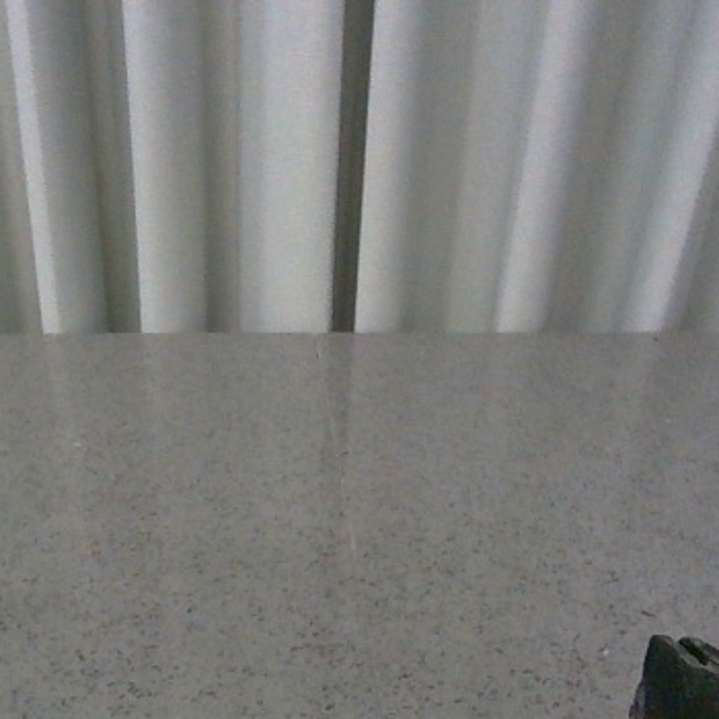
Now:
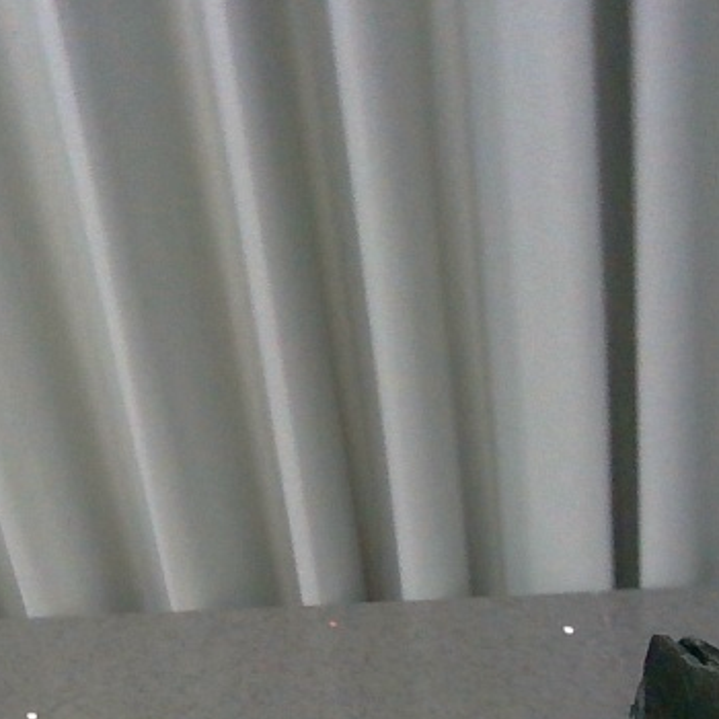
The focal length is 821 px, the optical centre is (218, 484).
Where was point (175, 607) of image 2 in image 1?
out of view
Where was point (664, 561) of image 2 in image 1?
[376, 307]
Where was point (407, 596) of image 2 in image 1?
[146, 326]
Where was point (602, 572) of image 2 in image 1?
[323, 310]
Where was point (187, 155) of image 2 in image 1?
out of view
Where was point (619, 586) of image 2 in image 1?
[338, 327]
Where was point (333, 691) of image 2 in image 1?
[61, 383]
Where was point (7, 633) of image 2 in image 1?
out of view
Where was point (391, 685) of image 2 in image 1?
[117, 381]
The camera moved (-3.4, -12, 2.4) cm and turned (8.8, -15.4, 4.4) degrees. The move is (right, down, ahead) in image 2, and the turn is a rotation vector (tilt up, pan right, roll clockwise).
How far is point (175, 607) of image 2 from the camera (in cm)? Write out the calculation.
Match in image 1: out of view, so can't triangulate
Estimated depth ≈ 71.8 cm
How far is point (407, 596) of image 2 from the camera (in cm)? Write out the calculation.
Match in image 1: (146, 326)
Lens distortion: small
With the camera's turn undone = (146, 326) rotated by (-8.8, 15.4, -4.4) degrees = (361, 451)
Shift in y = 451 − 596 = -145 px
Pixels from centre = 451 − 484 = -33 px
Depth = (focal length × move down − pixels from centre × move ahead) / shift = (821 × (-12) − (-33) × 2.4) / (-145) = (-9852 − (-79.2)) / (-145) = -9772.8 / (-145) = 67.4 cm
